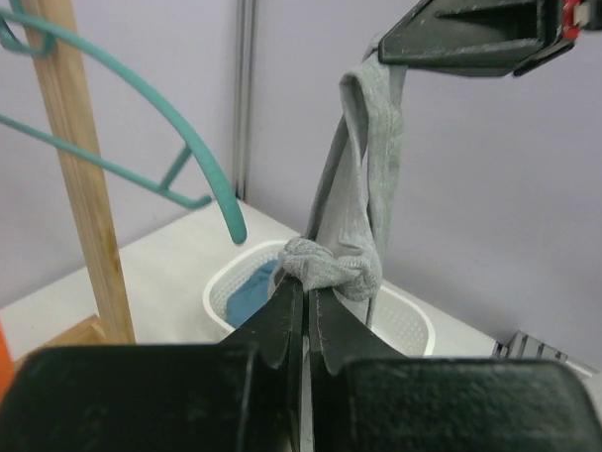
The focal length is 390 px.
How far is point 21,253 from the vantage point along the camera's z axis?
648 millimetres

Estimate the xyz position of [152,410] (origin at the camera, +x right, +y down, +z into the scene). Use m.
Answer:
(-0.012, 0.015, 0.031)

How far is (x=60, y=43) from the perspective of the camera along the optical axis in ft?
0.89

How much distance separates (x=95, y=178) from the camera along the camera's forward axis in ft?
1.12

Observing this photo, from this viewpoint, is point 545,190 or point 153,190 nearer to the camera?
point 153,190

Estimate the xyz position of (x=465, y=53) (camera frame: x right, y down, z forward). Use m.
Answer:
(0.088, -0.092, 0.204)

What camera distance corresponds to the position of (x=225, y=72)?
850mm

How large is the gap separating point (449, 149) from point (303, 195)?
1.204 feet

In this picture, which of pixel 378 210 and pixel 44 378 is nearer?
pixel 44 378

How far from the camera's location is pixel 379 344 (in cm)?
7.9

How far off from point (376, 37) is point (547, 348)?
2.449 ft

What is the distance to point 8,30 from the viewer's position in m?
0.28

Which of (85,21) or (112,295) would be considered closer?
(112,295)

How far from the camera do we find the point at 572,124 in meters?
0.56

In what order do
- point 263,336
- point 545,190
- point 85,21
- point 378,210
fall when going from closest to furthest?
point 263,336
point 378,210
point 85,21
point 545,190

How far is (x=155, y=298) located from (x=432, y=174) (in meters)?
0.56

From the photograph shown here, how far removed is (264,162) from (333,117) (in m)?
0.24

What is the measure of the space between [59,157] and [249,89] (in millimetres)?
605

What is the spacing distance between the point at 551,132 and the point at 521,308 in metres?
0.34

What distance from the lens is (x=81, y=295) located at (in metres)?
0.69

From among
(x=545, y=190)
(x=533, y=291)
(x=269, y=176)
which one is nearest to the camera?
(x=545, y=190)

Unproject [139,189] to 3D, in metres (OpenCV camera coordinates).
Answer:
(-0.333, -0.074, 0.796)

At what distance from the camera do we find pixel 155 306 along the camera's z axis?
695 millimetres
